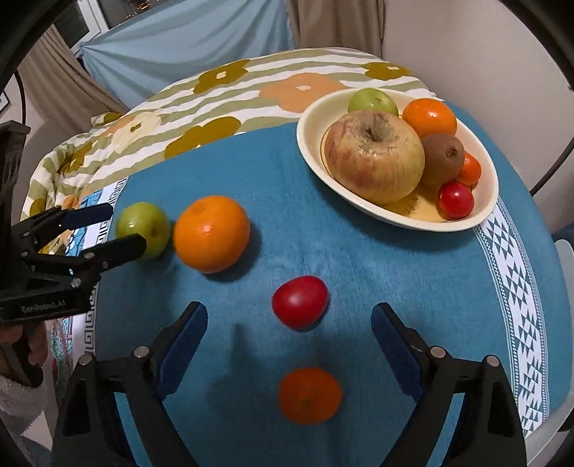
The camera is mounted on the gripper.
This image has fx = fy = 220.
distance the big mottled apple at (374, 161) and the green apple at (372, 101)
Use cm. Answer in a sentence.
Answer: The direct distance between the big mottled apple at (374, 161) and the green apple at (372, 101) works out to 9.9 centimetres.
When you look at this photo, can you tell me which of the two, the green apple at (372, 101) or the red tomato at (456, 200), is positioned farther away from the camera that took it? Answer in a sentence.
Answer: Of the green apple at (372, 101) and the red tomato at (456, 200), the more distant from the viewpoint is the green apple.
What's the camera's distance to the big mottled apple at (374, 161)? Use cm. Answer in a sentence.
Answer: The distance from the camera to the big mottled apple at (374, 161) is 12.0 centimetres.
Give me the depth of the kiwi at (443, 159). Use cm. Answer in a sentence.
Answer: Looking through the camera, the kiwi at (443, 159) is about 12.1 centimetres away.
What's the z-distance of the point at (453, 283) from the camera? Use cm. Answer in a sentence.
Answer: In camera coordinates, the point at (453, 283) has a depth of 13.2 centimetres.
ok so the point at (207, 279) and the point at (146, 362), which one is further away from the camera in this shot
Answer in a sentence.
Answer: Of the point at (207, 279) and the point at (146, 362), the more remote from the camera is the point at (207, 279).
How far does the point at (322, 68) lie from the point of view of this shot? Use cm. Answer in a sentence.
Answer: Seen from the camera, the point at (322, 68) lies at a depth of 69.5 centimetres.
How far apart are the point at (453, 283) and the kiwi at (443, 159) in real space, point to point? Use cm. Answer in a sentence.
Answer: The point at (453, 283) and the kiwi at (443, 159) are 9.3 centimetres apart.
